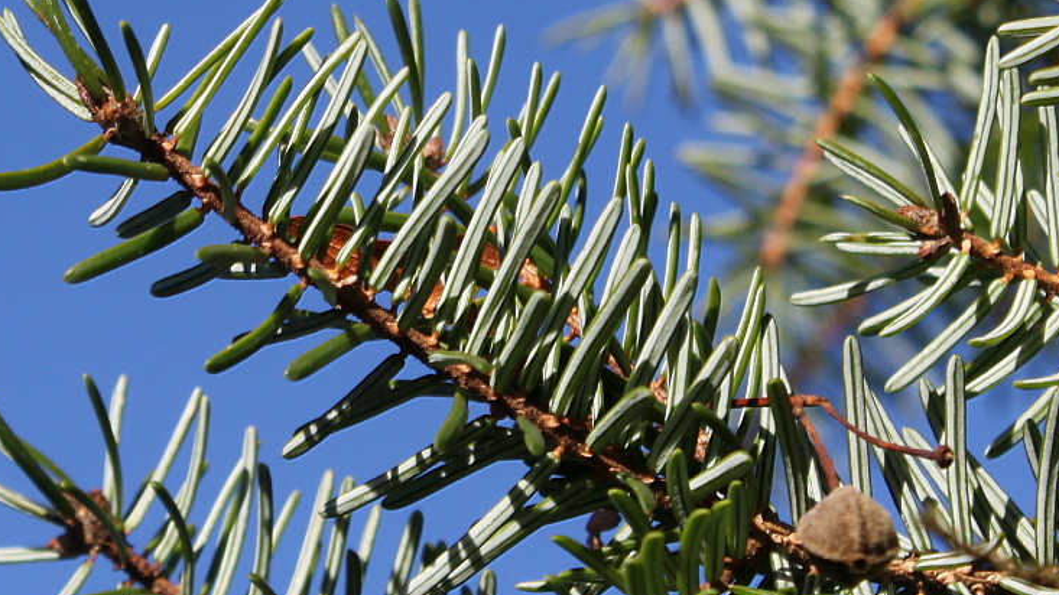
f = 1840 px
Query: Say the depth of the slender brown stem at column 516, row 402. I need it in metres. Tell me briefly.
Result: Roughly 0.215 meters from the viewpoint.
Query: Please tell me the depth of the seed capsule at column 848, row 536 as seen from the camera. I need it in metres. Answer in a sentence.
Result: Its depth is about 0.200 meters.
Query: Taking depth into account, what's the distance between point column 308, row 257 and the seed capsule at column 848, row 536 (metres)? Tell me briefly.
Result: roughly 0.069 meters
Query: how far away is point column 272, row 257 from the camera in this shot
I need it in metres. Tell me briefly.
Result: Close to 0.212 meters.
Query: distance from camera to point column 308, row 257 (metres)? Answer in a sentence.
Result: It's about 0.213 meters away.
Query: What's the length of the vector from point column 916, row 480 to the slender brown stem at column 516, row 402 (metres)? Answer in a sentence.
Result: I get 0.050 meters.
